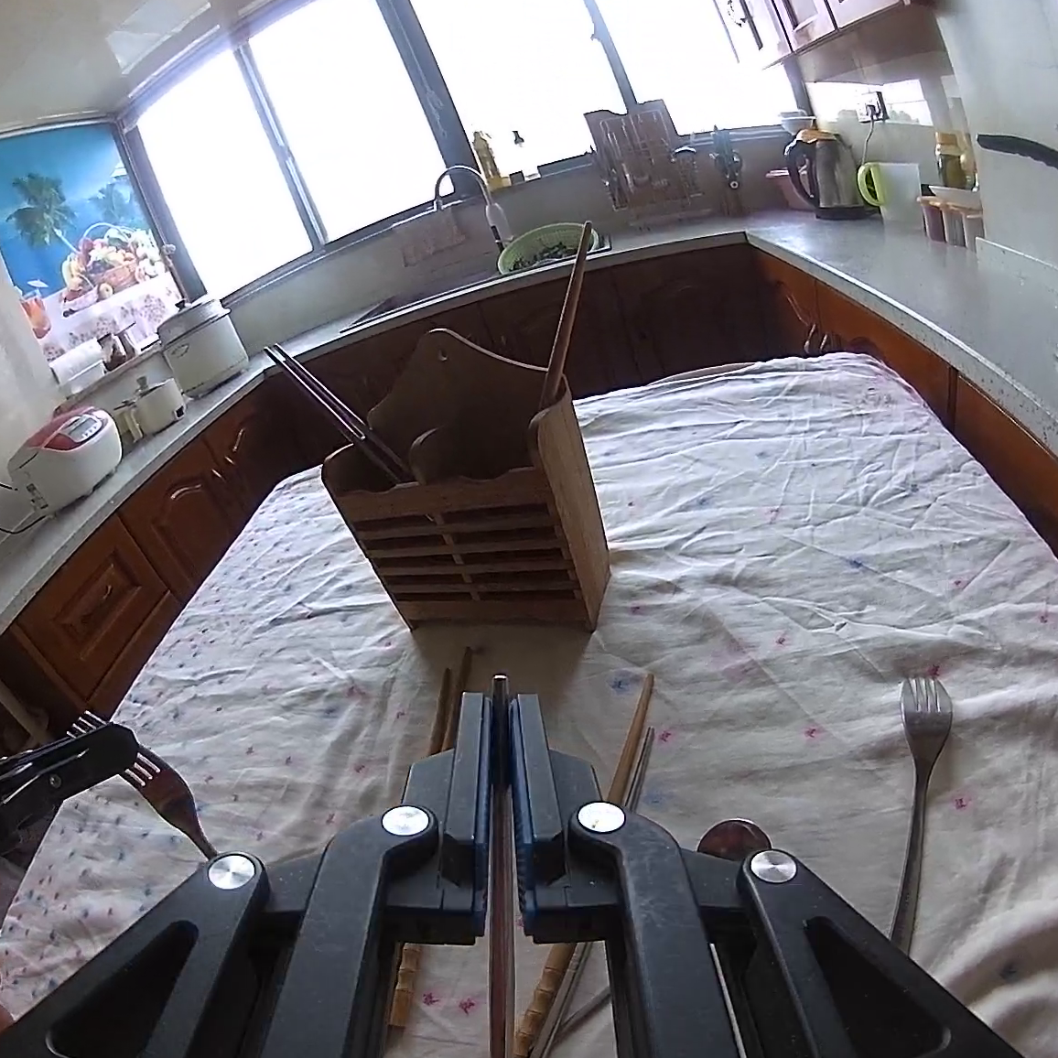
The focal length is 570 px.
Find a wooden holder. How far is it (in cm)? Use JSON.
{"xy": [498, 527], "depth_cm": 31.5}
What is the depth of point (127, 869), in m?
0.287
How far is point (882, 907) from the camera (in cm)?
15.3
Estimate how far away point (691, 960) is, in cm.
4.6
